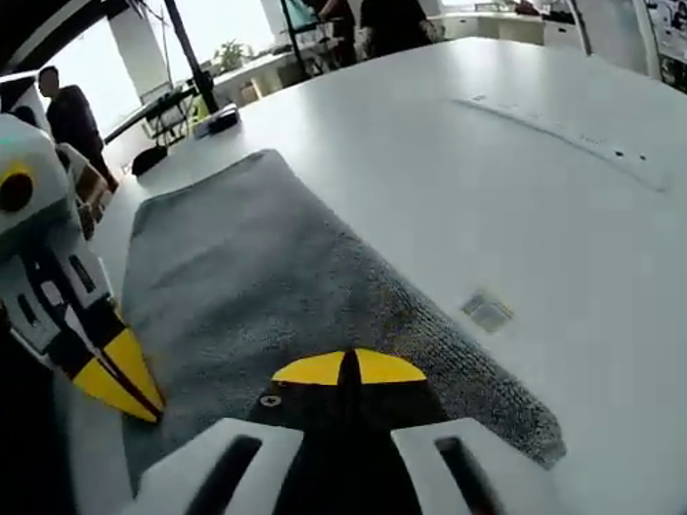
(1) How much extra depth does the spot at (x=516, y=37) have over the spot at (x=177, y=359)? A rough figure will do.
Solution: 165 centimeters
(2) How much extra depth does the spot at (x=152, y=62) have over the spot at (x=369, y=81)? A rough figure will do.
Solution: 218 centimeters
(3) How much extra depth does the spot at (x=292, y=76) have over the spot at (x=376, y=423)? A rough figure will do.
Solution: 196 centimeters
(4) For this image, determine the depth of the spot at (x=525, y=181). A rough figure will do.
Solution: 19 centimeters
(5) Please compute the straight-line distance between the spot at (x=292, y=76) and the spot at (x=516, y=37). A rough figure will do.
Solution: 220 centimeters
